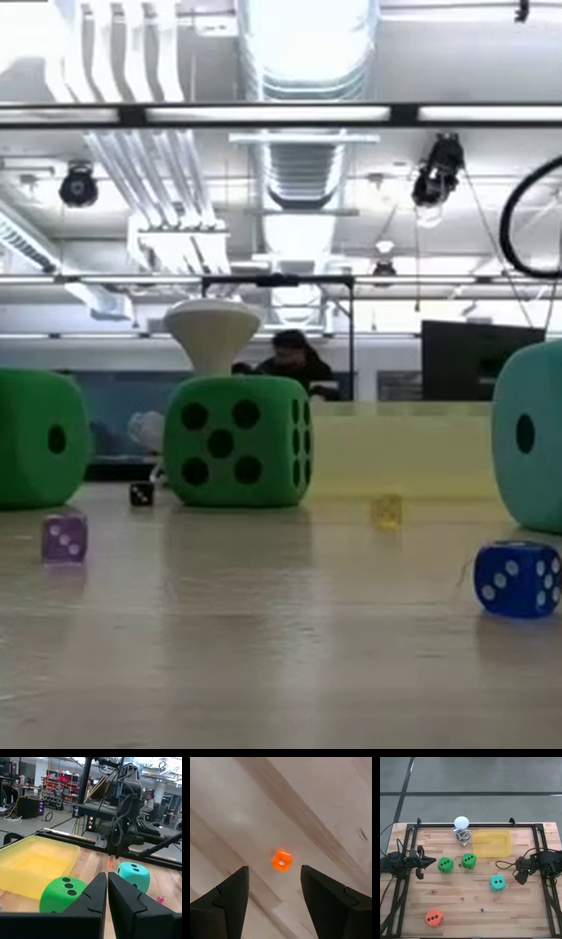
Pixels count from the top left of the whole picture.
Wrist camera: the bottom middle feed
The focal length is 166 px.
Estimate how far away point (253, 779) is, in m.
0.137
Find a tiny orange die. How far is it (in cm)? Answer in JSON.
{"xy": [281, 860], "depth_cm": 14.8}
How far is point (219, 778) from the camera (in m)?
0.139
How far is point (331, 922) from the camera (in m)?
0.070
